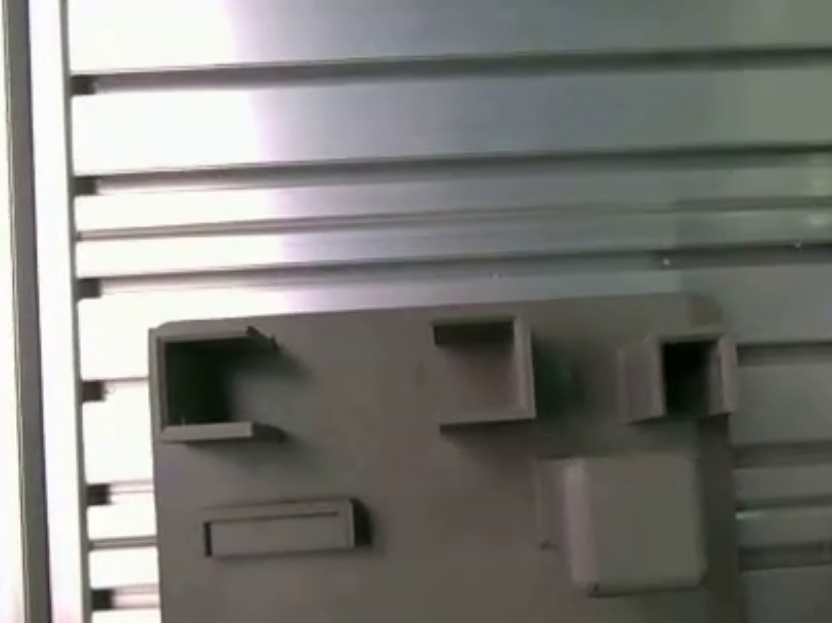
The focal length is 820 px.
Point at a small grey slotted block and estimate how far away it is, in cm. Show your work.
Location: (624, 516)
Edge pixels: (617, 456), (630, 592)
Size in the image = sqrt((630 - 617)**2 + (592 - 456)**2) = 137 px
Physical size ~ 2.8 cm
Distance = focal length * physical size / size in the image = 820 * 2.8 / 137 = 16.8 cm
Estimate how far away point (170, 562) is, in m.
0.301
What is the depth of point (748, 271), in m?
0.320
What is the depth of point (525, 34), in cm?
31.9
